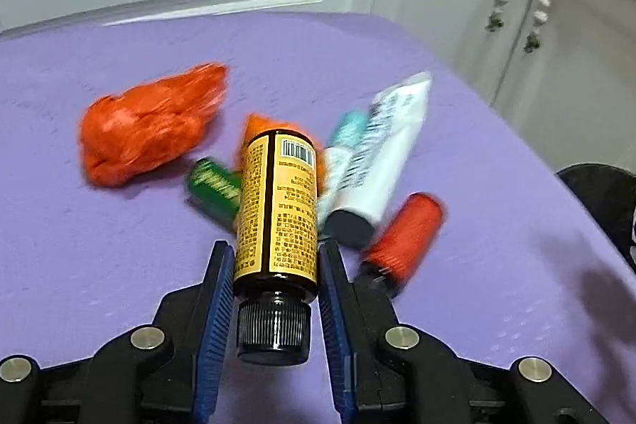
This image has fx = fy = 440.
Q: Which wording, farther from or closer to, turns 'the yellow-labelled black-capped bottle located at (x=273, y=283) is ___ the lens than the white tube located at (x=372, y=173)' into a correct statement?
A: Closer to
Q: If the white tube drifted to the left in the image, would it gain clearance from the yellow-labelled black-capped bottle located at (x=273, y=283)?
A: No
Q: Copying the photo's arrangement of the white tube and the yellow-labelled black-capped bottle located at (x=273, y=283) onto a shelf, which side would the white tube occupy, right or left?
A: Right
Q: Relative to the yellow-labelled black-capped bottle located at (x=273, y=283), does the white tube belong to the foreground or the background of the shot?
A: The background
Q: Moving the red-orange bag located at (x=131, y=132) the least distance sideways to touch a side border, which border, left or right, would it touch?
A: Left
